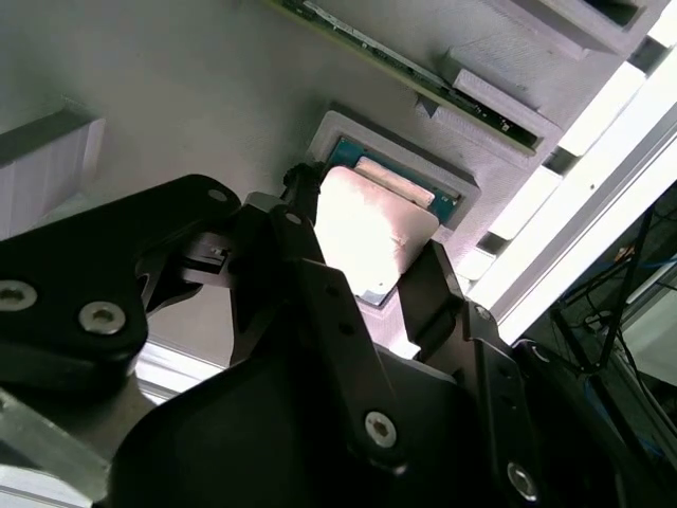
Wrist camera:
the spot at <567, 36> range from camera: 11.9 centimeters
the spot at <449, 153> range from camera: 14.4 centimeters
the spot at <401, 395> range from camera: 8.1 centimeters
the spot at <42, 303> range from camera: 6.2 centimeters
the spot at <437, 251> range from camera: 14.8 centimeters
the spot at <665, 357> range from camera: 114.2 centimeters
